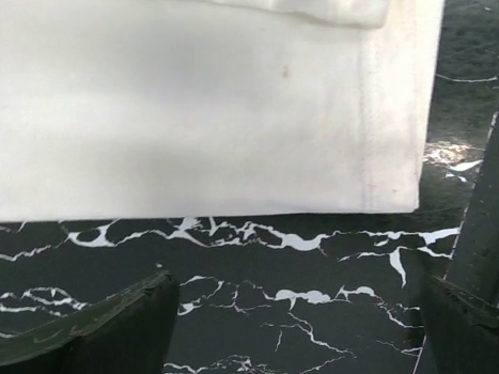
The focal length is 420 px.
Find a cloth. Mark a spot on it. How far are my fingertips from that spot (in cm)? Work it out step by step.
Where the fingertips would meet: pixel (299, 283), depth ≈ 14.9 cm
Cloth: pixel (114, 105), depth ≈ 17.8 cm
Forward = object depth - fingertip depth = 17.8 - 14.9 = 2.9 cm
Right of the fingertips ≈ -8.0 cm
Down from the fingertips ≈ -7.3 cm
Straight-line distance = √(forward² + right² + down²) = √(2.9² + (-8.0)² + (-7.3)²) = 11.2 cm
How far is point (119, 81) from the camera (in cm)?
17.3
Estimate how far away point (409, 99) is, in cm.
16.6
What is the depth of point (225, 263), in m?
0.215
